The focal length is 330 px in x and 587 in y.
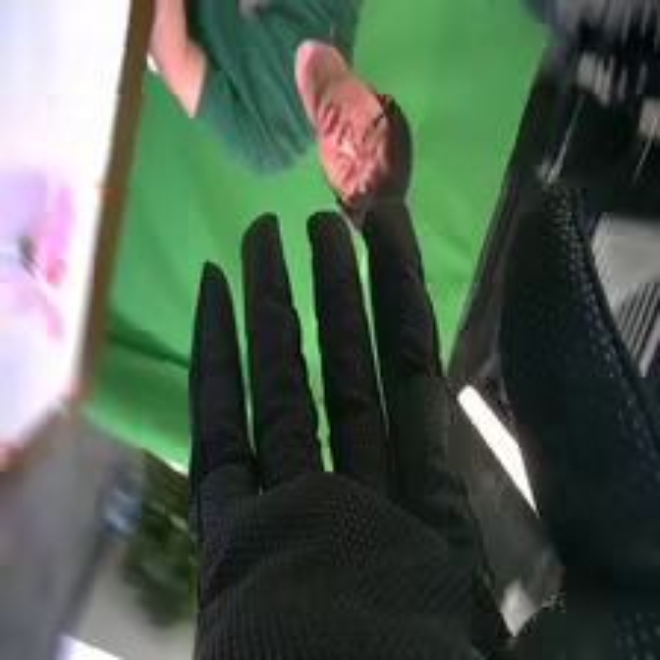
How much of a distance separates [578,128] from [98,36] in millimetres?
2994

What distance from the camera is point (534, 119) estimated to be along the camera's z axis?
239.9cm

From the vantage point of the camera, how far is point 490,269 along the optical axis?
8.866 ft

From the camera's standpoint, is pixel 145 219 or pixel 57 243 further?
pixel 145 219

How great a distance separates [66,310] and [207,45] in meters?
0.607

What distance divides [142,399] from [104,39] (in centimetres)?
127.9

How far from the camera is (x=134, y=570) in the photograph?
2.909 m

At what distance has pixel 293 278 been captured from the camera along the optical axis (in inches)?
53.98

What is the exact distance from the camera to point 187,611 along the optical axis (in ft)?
9.743

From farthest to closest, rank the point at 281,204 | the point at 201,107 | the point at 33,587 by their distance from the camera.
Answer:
the point at 33,587 > the point at 281,204 > the point at 201,107

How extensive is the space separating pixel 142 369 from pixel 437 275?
1305 mm

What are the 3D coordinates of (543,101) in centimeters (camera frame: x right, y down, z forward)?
(151.6, -91.7, 237.8)

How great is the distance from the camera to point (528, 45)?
4.338 ft

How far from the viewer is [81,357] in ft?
1.253

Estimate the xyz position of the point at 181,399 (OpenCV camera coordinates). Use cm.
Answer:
(-66.1, 17.5, 144.3)

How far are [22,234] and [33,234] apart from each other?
1.1 cm

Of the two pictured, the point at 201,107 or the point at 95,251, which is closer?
the point at 95,251

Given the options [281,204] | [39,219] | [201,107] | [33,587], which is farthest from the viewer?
[33,587]

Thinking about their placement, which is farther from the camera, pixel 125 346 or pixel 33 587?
pixel 33 587

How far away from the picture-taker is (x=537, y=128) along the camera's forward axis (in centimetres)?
241.1

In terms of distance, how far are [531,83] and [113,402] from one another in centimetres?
188.3

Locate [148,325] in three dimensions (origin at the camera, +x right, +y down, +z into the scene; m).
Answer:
(-0.796, -0.005, 1.429)

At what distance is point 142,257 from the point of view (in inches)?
53.87
